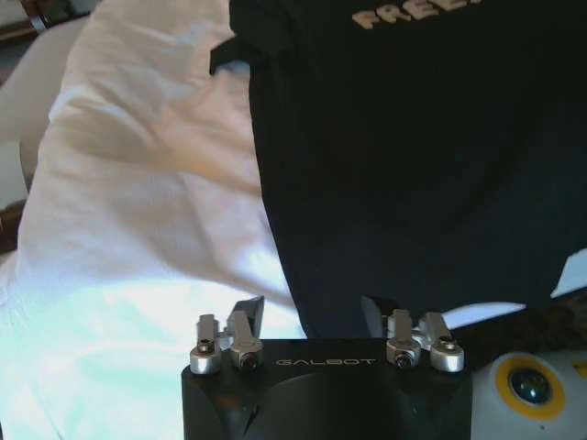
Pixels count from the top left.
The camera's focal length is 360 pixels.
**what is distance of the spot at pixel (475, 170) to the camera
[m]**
About 0.32 m.

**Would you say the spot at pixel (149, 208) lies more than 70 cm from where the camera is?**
No.

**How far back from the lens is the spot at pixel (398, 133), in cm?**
About 34 cm.

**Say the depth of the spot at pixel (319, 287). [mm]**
About 280 mm.

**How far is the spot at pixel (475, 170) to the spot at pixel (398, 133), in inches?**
About 3 in.

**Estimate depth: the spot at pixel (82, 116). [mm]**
About 380 mm.

